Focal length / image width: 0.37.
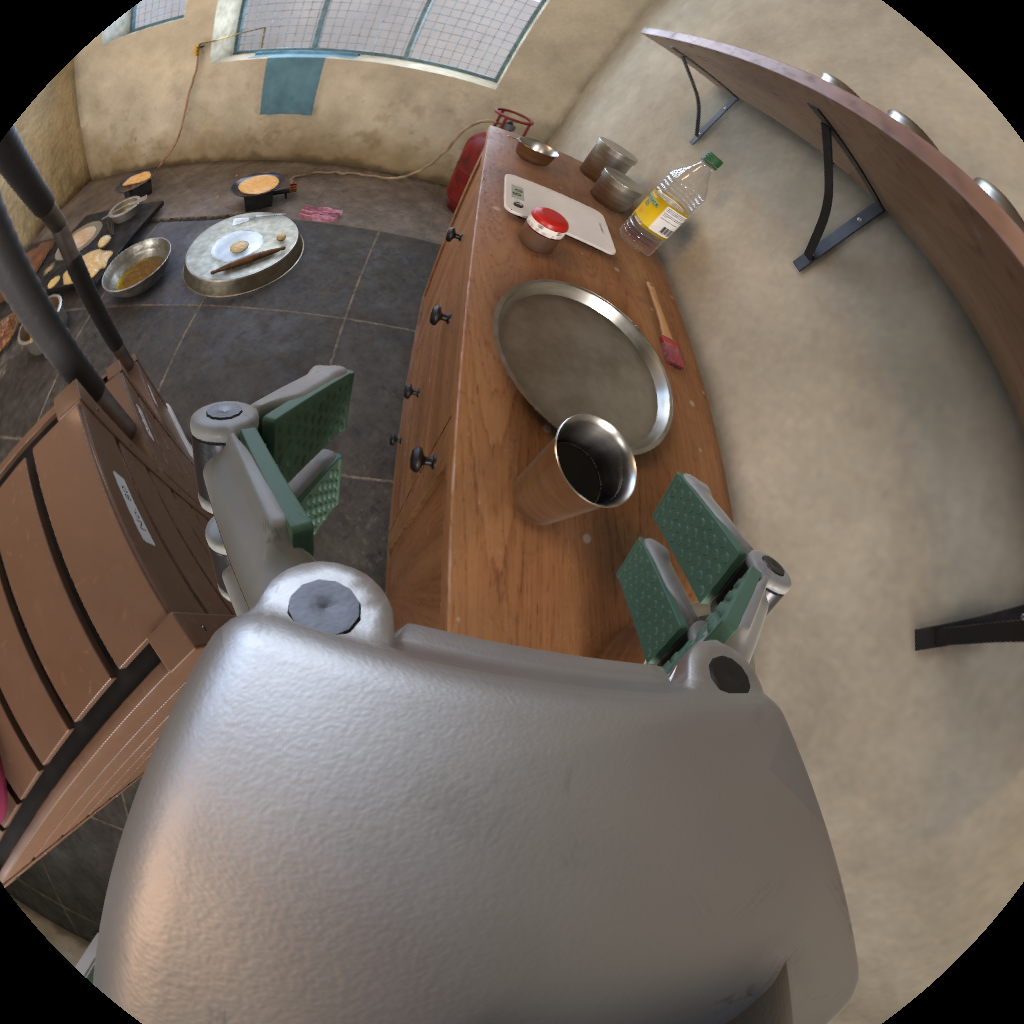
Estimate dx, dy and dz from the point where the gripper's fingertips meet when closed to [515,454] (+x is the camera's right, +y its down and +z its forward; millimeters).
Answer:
(6, -47, 240)

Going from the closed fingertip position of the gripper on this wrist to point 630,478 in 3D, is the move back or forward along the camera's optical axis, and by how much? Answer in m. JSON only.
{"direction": "forward", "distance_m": 0.164}

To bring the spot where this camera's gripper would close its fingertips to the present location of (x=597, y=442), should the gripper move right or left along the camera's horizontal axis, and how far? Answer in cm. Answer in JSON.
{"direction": "right", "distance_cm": 7.5}

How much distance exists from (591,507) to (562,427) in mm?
63

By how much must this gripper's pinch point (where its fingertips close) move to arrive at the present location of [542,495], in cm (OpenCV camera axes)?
(2.7, -0.4, 17.2)

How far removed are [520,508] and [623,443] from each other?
108mm

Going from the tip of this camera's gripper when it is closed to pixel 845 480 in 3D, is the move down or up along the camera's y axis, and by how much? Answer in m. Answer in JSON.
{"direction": "up", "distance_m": 0.029}

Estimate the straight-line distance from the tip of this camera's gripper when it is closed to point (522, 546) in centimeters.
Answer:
22.1

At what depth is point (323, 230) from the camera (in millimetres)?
1251

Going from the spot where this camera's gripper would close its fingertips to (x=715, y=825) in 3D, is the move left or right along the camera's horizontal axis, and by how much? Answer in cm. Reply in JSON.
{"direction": "right", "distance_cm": 2.4}

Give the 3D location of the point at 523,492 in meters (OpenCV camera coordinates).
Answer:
(0.010, -0.017, 0.327)

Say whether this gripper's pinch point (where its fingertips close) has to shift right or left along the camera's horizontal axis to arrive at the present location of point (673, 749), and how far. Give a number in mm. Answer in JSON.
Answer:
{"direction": "right", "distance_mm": 20}

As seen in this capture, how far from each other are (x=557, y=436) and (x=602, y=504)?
0.06 meters

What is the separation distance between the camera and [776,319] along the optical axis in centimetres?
42.7

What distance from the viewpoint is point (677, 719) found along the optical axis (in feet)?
0.12

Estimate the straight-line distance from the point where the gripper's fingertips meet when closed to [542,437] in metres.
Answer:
0.27

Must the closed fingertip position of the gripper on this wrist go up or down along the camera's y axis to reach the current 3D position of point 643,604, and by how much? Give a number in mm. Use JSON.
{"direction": "down", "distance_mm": 42}

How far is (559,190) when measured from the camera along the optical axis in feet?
1.98

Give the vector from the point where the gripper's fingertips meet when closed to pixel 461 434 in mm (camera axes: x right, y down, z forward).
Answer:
(-45, -64, 222)

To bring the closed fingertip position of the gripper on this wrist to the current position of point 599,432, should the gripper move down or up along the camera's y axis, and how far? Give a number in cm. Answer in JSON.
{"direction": "up", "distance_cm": 5.6}
